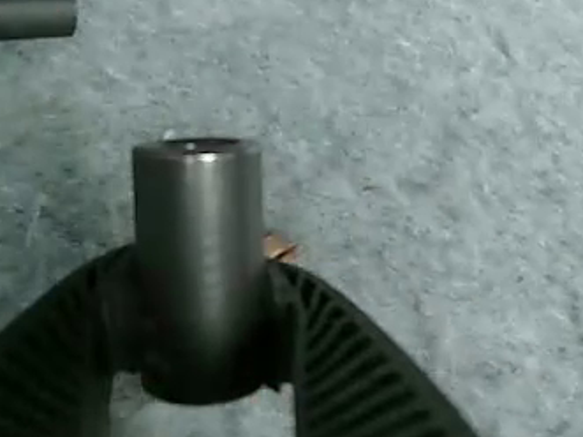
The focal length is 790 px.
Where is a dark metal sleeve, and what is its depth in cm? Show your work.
Pixel: (199, 222)
Endpoints: (136, 273), (264, 269)
Apparent size = √((264 − 136)² + (273 − 269)²) = 128 px
Actual size ≈ 1.9 cm
Depth = focal length × actual size / apparent size = 790 × 1.9 / 128 = 11.7 cm
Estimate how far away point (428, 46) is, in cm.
29.6
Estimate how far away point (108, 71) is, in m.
0.235
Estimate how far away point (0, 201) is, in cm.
19.8
